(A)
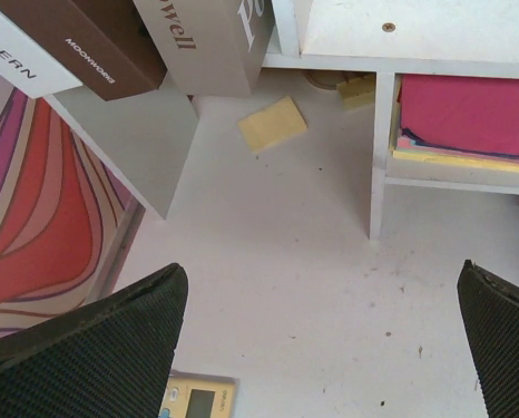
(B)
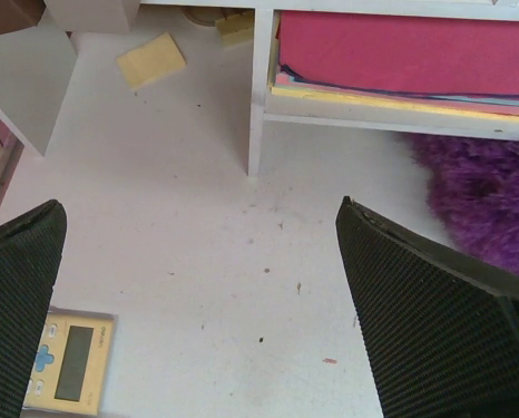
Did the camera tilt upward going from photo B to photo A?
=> Yes.
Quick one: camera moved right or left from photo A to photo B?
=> Right.
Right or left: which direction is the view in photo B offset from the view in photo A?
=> Right.
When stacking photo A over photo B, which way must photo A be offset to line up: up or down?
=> Up.
